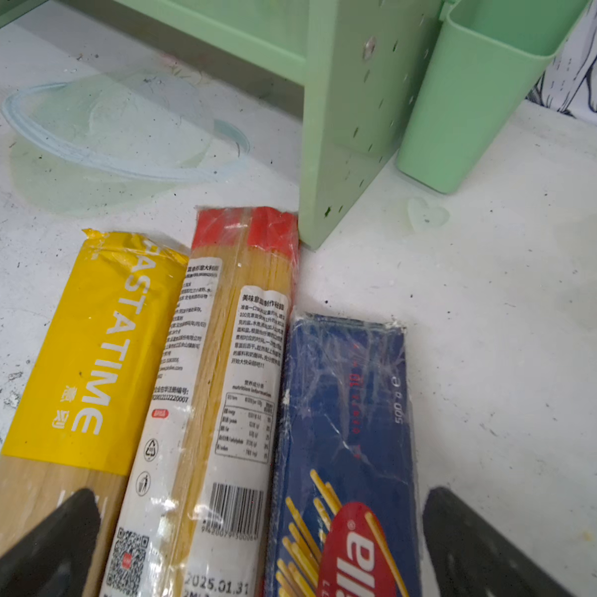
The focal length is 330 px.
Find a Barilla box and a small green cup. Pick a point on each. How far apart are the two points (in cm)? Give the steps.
Barilla box: at (345, 540), depth ≈ 14.6 cm
Small green cup: at (474, 69), depth ≈ 19.2 cm
Offset across the image ≈ 24.0 cm
Depth offset = 19.2 - 14.6 = 4.6 cm
Distance = √(offset across the image² + depth offset²) = √(24.0² + 4.6²) = 24.4 cm
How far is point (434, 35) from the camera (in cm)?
22.1
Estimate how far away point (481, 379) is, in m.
0.213
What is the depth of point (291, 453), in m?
0.167
